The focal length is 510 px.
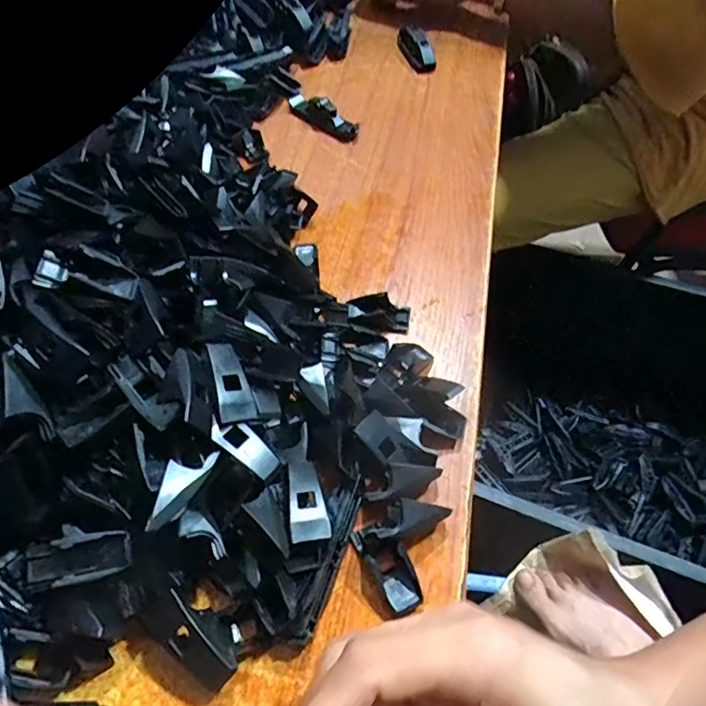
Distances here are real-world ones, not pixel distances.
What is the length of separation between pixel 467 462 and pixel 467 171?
251 millimetres

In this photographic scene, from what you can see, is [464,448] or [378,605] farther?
[464,448]

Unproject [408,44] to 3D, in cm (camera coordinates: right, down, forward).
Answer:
(5.6, -31.2, 51.8)

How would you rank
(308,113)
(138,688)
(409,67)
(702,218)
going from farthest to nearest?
(702,218) → (409,67) → (308,113) → (138,688)

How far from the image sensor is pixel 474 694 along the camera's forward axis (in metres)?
0.15

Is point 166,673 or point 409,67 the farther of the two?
point 409,67

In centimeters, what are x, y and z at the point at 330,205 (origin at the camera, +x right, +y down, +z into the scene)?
(-1.7, -11.2, 39.1)

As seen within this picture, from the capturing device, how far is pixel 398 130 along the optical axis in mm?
452

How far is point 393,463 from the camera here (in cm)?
25.0

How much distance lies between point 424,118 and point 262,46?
7.40 inches

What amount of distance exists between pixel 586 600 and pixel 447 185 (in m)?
0.40

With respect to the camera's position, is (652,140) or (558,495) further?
(558,495)

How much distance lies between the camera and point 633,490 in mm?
768

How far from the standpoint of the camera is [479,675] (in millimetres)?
153

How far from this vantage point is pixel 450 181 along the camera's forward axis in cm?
40.6

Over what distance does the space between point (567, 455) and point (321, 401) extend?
2.123ft

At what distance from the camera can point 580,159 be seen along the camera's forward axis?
0.61 m

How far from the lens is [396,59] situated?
0.52 m

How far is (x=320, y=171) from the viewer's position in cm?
41.8

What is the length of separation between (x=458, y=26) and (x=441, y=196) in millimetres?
298

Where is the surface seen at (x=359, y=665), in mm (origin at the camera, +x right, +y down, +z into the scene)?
(2, 93, 154)

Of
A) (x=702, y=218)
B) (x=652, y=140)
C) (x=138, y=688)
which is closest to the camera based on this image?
(x=138, y=688)

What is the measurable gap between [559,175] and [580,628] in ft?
1.72
